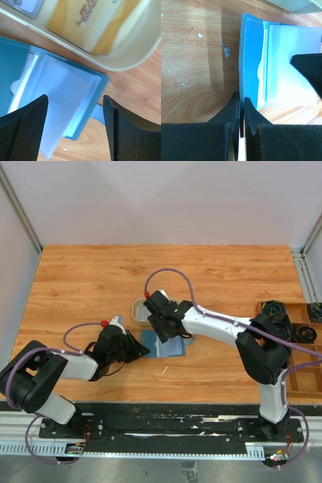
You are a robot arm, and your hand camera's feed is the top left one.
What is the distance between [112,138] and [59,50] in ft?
0.352

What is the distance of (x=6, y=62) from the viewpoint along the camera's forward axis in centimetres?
14.3

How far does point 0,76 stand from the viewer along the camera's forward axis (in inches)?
5.85

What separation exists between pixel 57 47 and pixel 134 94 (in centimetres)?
12.4

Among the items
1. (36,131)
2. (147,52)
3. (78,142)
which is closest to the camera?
(36,131)

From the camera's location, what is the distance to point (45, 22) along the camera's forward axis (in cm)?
14.7

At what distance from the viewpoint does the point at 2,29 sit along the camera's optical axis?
14.5 centimetres

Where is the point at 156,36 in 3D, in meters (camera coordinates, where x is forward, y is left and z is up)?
(0.136, -0.073, 0.042)

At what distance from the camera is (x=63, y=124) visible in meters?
0.189

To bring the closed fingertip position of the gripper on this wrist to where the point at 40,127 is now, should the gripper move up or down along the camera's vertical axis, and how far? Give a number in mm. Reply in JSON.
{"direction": "down", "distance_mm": 20}

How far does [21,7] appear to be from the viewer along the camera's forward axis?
133 mm

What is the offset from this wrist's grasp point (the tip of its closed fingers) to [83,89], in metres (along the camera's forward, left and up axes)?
(0.027, -0.008, 0.008)

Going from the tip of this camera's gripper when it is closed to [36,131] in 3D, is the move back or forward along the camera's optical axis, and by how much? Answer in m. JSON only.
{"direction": "back", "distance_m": 0.040}

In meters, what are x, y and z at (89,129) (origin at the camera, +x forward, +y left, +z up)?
(0.212, -0.013, -0.073)

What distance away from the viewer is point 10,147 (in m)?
0.070

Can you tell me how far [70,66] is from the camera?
16.4 cm

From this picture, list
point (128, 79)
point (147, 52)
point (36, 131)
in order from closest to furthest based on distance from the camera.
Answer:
point (36, 131), point (147, 52), point (128, 79)

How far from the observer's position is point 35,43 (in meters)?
0.156

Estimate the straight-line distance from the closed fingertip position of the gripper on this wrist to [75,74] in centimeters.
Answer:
3.2

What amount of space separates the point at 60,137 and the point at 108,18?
0.160 metres

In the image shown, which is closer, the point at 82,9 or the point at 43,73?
the point at 82,9

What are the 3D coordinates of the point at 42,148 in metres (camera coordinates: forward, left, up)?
(0.204, 0.054, -0.096)

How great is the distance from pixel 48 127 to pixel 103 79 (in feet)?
0.309

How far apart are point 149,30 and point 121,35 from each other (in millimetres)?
29

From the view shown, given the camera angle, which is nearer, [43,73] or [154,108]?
[43,73]
